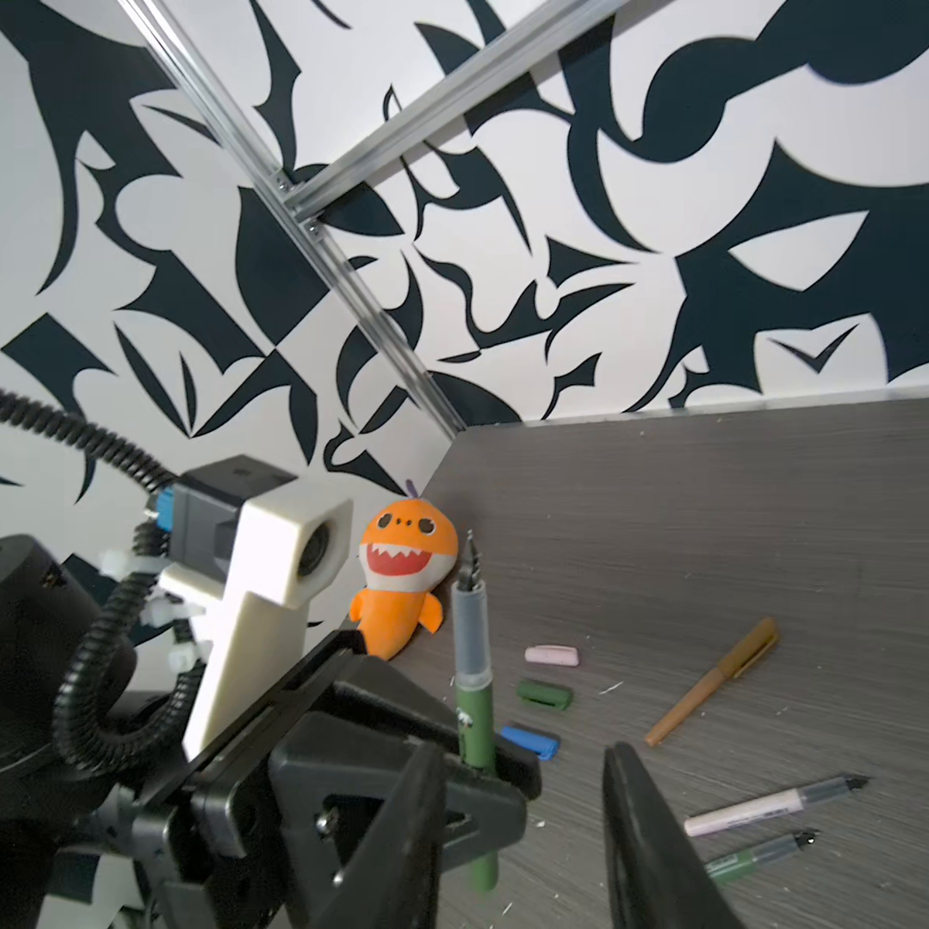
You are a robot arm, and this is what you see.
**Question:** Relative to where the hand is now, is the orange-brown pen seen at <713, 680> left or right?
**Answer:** Right

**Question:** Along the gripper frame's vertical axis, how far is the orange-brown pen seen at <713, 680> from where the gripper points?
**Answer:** 24.4 centimeters down

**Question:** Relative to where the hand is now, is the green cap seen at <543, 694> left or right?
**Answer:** Right

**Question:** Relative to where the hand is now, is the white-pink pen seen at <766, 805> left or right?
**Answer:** Right

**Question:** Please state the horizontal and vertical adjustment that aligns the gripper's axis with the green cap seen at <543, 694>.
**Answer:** 2.0 centimeters right, 31.1 centimeters down

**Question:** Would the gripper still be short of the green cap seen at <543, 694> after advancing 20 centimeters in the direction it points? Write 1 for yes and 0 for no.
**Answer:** 1

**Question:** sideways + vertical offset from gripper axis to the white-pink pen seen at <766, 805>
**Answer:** 16.5 centimeters right, 26.1 centimeters down

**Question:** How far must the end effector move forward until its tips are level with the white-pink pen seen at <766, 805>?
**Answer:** 15.5 centimeters

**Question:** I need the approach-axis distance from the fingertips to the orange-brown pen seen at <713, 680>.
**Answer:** 24.0 centimeters

